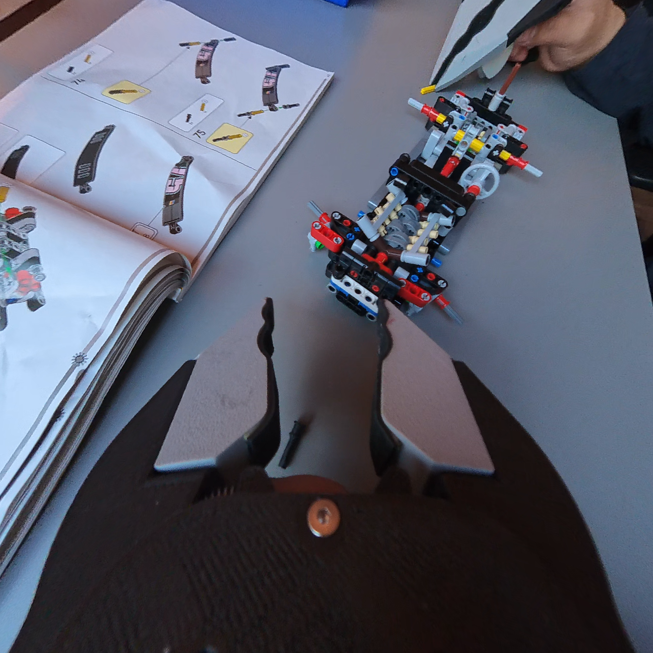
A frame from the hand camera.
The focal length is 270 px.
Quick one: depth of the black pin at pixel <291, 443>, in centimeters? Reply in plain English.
From the lens, the black pin at pixel <291, 443> is about 14.8 cm away.
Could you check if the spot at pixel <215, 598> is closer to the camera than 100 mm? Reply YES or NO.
YES
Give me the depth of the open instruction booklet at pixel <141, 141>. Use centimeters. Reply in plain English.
The open instruction booklet at pixel <141, 141> lies at roughly 20.5 cm from the camera.
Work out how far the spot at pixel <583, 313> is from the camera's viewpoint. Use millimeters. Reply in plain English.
Along the camera's viewing axis, the spot at pixel <583, 313> is 212 mm out.
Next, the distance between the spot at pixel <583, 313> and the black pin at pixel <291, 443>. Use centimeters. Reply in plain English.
The Euclidean distance from the spot at pixel <583, 313> to the black pin at pixel <291, 443> measures 23.8 cm.
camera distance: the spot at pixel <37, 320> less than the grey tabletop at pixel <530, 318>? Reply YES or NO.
YES
